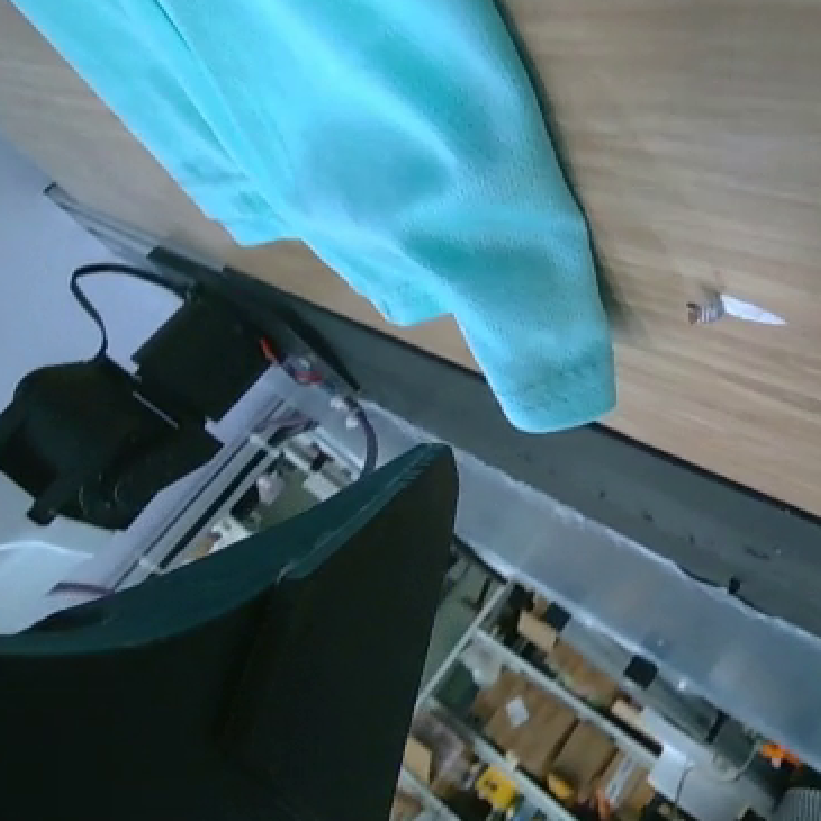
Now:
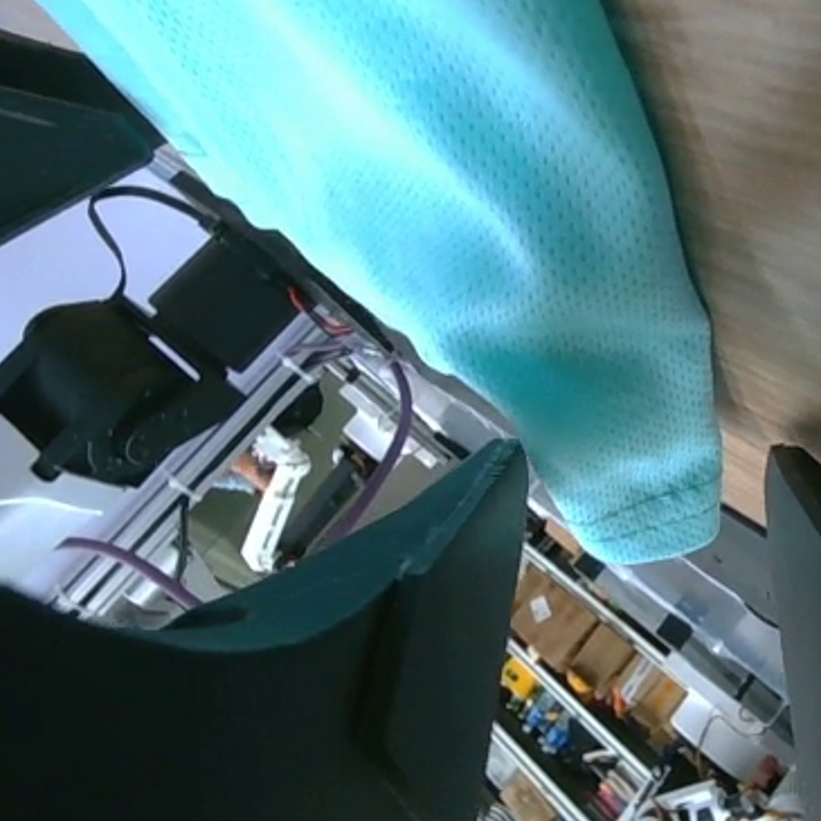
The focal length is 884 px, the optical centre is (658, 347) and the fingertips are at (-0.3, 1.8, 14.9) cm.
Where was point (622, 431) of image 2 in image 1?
[530, 307]
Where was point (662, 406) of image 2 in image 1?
[558, 287]
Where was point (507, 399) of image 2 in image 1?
[444, 277]
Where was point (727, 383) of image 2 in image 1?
[607, 281]
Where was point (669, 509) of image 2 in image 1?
[574, 383]
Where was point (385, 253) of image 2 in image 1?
[361, 186]
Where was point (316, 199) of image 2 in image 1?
[303, 165]
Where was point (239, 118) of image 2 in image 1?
[249, 109]
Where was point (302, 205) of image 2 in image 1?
[292, 175]
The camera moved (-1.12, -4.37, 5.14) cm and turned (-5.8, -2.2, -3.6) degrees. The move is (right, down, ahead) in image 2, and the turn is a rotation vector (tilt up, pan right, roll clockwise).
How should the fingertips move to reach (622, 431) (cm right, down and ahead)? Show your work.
In image 1: (530, 307)
Lens distortion: small
Corrected for the turn = (530, 307) rotated by (5.8, 2.2, 3.6) degrees = (569, 210)
Parallax in y = 210 - 431 = -221 px
Pixels from centre = 210 - 347 = -137 px
Depth = (focal length × move down - pixels from centre × move ahead) / parallax = (884 × (-4.37) - (-137) × 5.14) / (-221) = (-3863.08 - (-704.18)) / (-221) = -3158.9 / (-221) = 14.3 cm
Right of the camera = (x - centre x) × depth / focal length = (622 - 658) × 14.3 / 884 = -0.6 cm
Down from the camera = (y - centre y) × depth / focal length = (431 - 347) × 14.3 / 884 = 1.4 cm
From the fingertips = (right, down, depth) - fingertips = (-0.6, 1.4, 14.3) - (-0.3, 1.8, 14.9) = (-0.3, -0.4, -0.6) cm
Would the fingertips close on that exact spot? yes
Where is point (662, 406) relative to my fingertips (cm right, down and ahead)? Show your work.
In image 1: (558, 287)
Lens distortion: small
Corrected for the turn = (558, 287) rotated by (5.8, 2.2, 3.6) degrees = (598, 191)
Parallax in y = 191 - 406 = -215 px
Pixels from centre = 191 - 347 = -156 px
Depth = (focal length × move down - pixels from centre × move ahead) / parallax = (884 × (-4.37) - (-156) × 5.14) / (-215) = (-3863.08 - (-801.84)) / (-215) = -3061.24 / (-215) = 14.2 cm
Right of the camera = (x - centre x) × depth / focal length = (662 - 658) × 14.2 / 884 = 0.1 cm
Down from the camera = (y - centre y) × depth / focal length = (406 - 347) × 14.2 / 884 = 0.9 cm
From the fingertips = (right, down, depth) - fingertips = (0.1, 0.9, 14.2) - (-0.3, 1.8, 14.9) = (0.4, -0.9, -0.7) cm
Would the fingertips close on that exact spot? maybe
